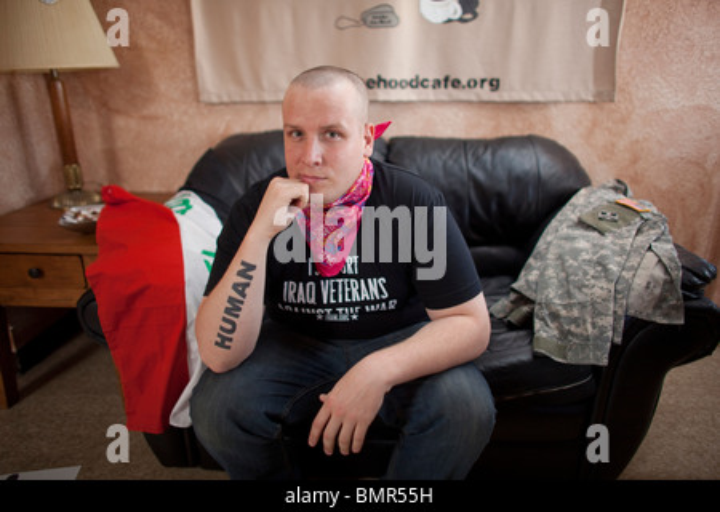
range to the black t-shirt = 1.44 metres
